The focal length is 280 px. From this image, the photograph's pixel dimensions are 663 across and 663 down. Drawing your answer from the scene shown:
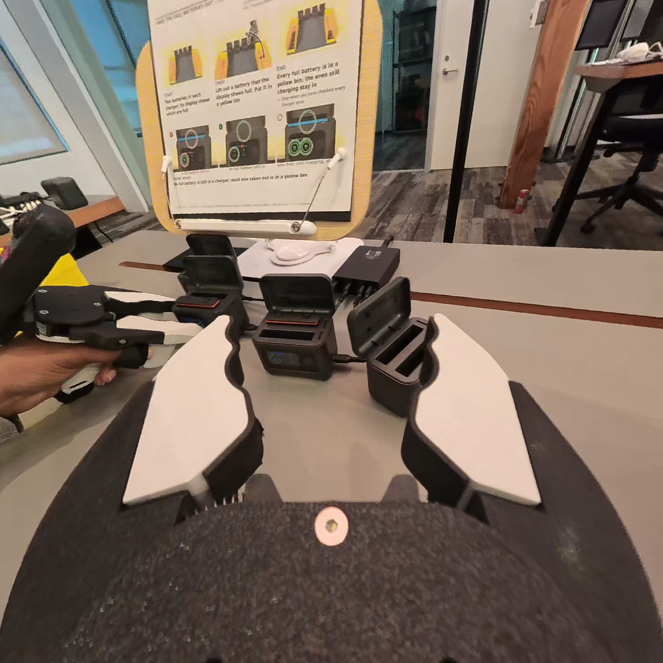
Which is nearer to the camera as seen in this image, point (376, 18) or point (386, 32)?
point (376, 18)

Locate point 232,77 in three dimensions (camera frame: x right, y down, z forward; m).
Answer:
(-0.115, -0.296, 0.324)

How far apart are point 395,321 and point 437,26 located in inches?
151.41

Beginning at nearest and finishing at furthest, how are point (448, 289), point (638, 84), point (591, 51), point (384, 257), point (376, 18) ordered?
point (376, 18), point (448, 289), point (384, 257), point (638, 84), point (591, 51)

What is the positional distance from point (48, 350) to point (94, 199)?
0.682 m

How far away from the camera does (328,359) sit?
0.269m

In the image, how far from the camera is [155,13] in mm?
343

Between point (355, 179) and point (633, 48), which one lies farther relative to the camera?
point (633, 48)

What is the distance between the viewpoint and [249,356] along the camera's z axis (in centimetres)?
32.4

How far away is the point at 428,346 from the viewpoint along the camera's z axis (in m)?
0.102

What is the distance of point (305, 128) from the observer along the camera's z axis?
307 millimetres

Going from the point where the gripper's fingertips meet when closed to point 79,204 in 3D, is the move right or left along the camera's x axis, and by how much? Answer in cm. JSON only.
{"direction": "left", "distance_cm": 59.2}

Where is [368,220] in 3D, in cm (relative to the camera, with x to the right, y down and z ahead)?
(32.1, -97.0, 242.9)

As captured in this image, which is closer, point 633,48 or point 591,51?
point 633,48

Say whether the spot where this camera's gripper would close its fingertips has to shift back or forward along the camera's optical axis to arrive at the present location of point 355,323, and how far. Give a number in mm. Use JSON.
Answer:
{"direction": "forward", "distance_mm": 80}

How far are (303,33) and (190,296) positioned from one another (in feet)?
1.003

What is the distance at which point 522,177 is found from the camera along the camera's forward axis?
6.758 ft

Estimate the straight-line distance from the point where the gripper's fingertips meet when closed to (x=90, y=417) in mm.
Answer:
303

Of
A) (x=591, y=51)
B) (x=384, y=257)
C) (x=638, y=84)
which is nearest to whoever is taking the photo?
(x=384, y=257)

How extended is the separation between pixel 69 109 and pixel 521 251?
4.814 metres

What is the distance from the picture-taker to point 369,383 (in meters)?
0.243

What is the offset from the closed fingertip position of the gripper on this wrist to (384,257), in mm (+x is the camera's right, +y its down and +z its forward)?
(77, -99, 264)

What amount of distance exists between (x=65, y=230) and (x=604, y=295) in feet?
1.761

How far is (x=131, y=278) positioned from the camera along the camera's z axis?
1.752 ft

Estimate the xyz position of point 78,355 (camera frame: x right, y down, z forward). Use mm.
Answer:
(-233, 22, 256)

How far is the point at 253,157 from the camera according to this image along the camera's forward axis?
33.9cm

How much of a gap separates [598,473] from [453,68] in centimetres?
394.3
